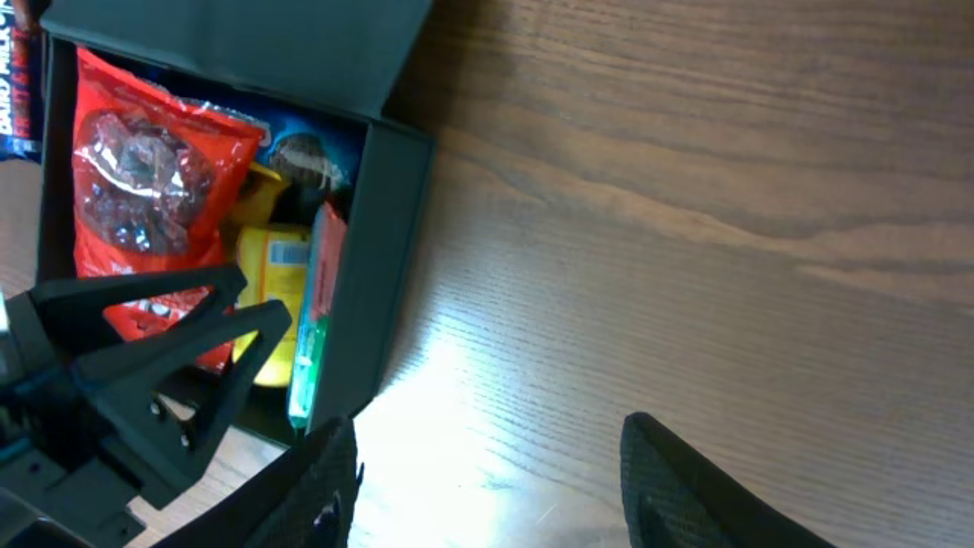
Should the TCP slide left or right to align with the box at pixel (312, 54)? left
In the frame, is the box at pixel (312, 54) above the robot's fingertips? yes
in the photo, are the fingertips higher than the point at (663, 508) yes
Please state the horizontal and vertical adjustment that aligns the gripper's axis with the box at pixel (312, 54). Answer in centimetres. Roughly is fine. 8 cm left and 7 cm up
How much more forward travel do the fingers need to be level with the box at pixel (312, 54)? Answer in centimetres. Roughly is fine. 18 cm
